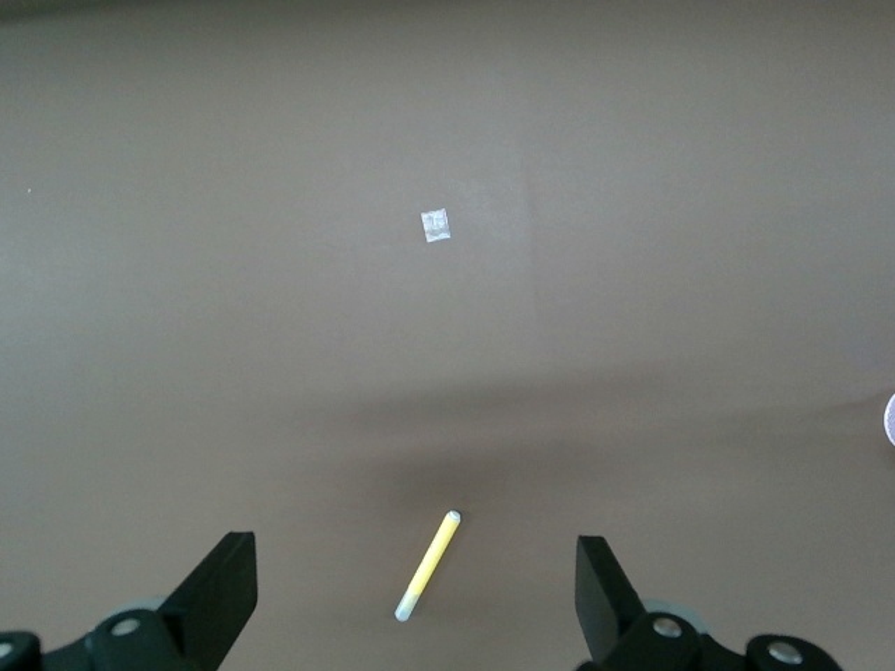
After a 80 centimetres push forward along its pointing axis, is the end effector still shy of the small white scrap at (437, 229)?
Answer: No.
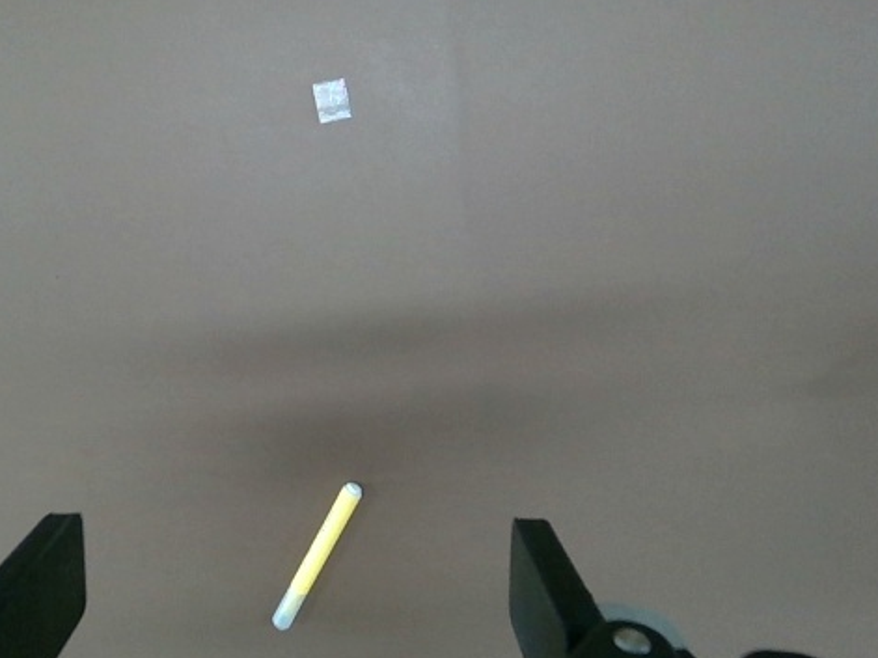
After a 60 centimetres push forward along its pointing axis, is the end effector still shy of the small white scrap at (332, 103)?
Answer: No.
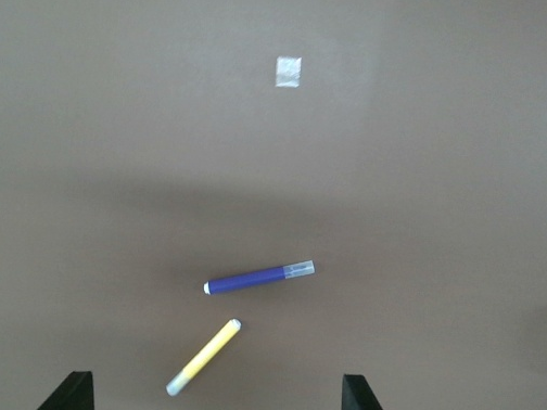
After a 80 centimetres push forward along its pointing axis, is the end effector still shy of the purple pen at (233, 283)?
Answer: No.
